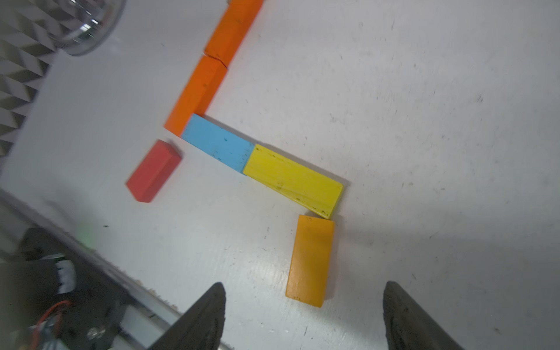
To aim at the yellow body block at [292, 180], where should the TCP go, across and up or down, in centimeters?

Left 0.4 cm; up 1.5 cm

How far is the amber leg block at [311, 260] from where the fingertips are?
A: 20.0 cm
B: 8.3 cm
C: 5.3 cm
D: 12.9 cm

C

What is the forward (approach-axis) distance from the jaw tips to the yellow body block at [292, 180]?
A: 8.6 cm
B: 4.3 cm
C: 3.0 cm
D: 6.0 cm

A

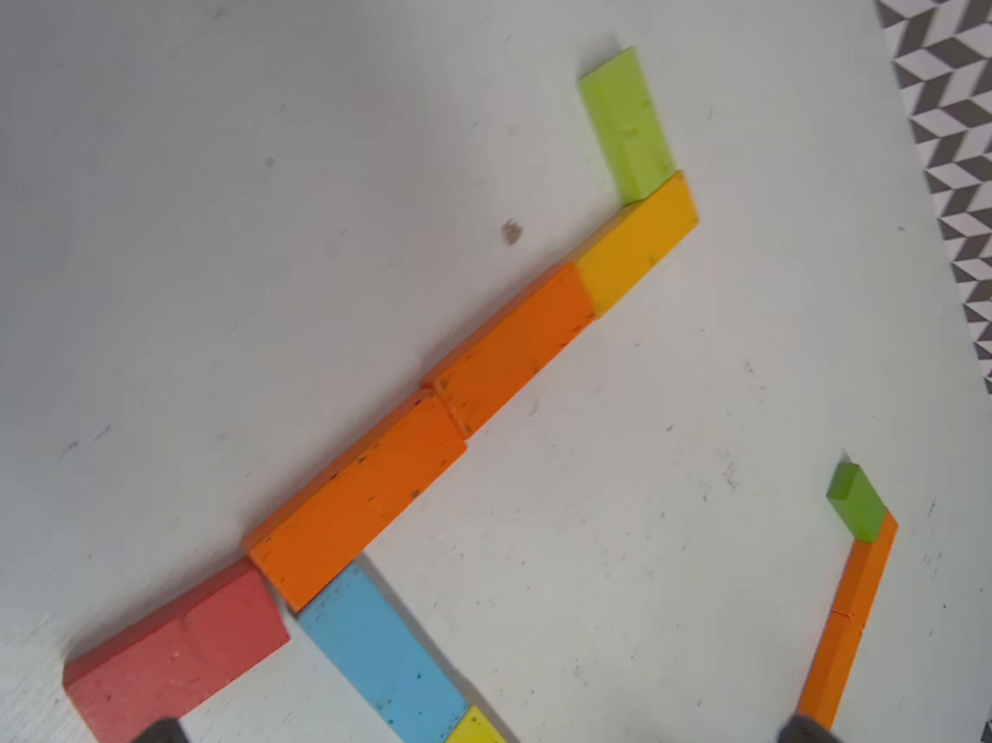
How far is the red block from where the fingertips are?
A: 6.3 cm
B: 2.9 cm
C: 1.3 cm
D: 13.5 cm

D

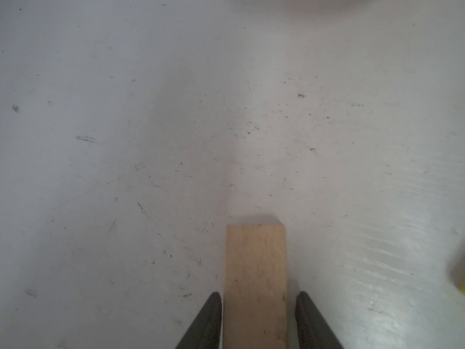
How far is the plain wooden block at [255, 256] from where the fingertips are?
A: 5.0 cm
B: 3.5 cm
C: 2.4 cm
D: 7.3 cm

C

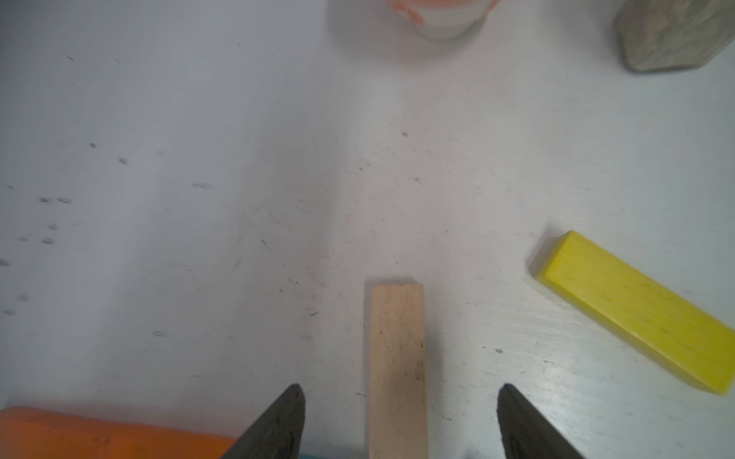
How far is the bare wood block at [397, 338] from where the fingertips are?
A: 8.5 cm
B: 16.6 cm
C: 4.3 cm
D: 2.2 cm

C

